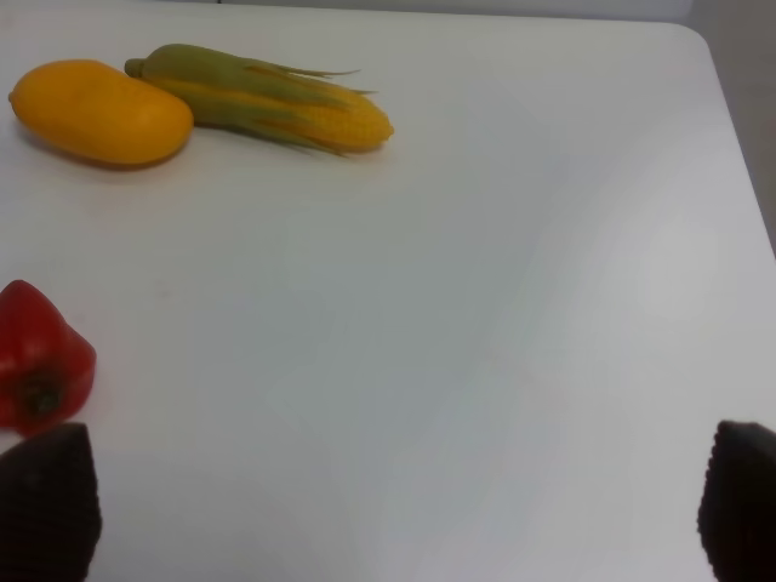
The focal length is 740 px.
**Question:** What's the distance between the gripper's fingertips and the mango located at [101, 112]? Use cm. Just the number.
**Answer:** 41.1

